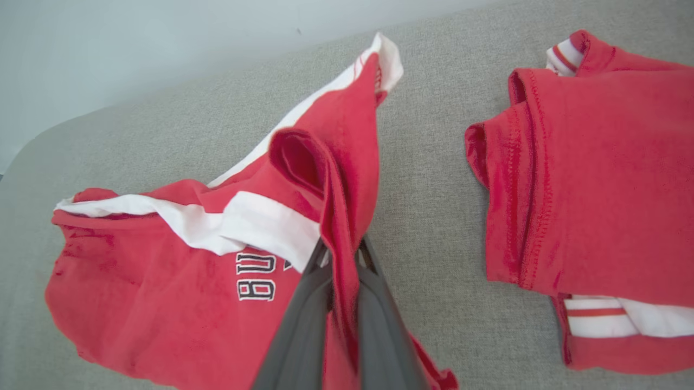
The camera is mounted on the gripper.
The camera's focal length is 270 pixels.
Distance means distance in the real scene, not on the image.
<question>how far point (202, 124) from point (98, 85)
Roughly is fine.</question>
<answer>About 54cm apart.</answer>
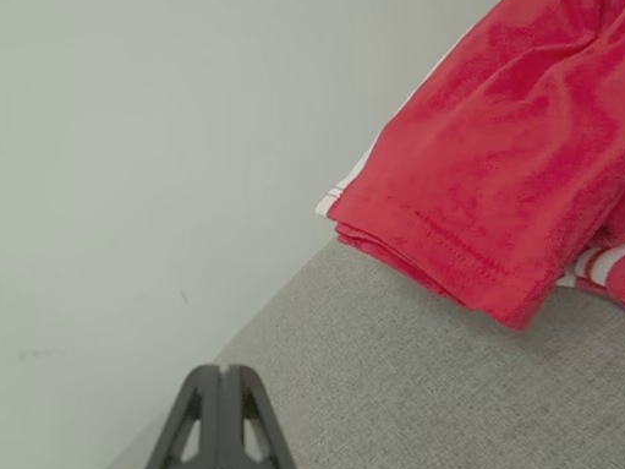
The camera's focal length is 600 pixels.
<question>how far point (4, 358) from point (527, 15)
Roughly is fine.</question>
<answer>About 53cm apart.</answer>
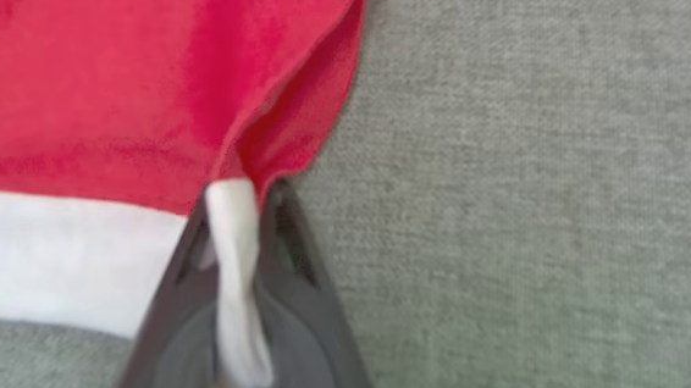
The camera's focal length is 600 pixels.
<question>how far point (138, 253) from point (405, 55)
Roughly is fine.</question>
<answer>About 6cm apart.</answer>
